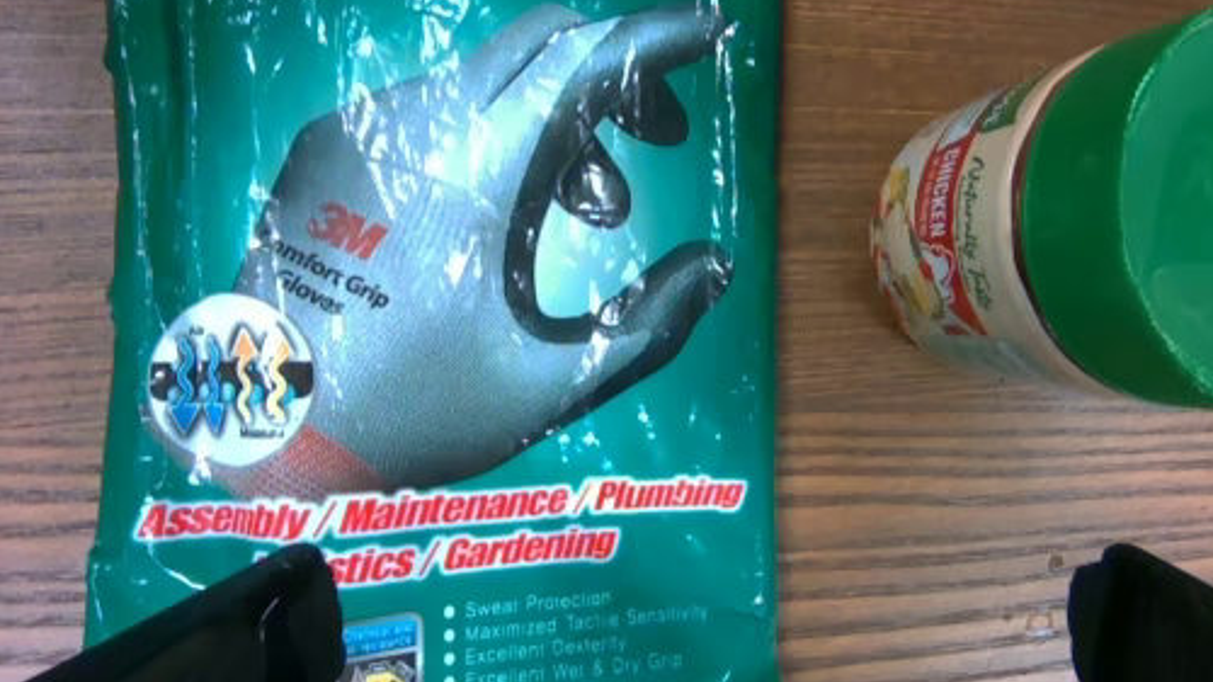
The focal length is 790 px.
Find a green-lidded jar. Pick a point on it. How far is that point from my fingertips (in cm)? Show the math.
Where the fingertips would meet: pixel (709, 586), depth ≈ 9.5 cm
Green-lidded jar: pixel (1165, 219), depth ≈ 11.6 cm
Forward = object depth - fingertip depth = 11.6 - 9.5 = 2.1 cm
Right of the fingertips ≈ 6.7 cm
Down from the fingertips ≈ -4.7 cm
Total distance = √(forward² + right² + down²) = √(2.1² + 6.7² + (-4.7)²) = 8.4 cm
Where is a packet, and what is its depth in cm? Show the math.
Position in the image: (442, 59)
Opposite edges: (112, 305), (772, 305)
Apparent span = 772 - 112 = 660 px
Real span ≈ 12.9 cm
Distance from the camera = focal length × real span / apparent span = 790 × 12.9 / 660 = 15.4 cm
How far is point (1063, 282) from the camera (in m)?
0.127
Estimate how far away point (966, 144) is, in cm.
15.2
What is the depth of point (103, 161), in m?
0.155
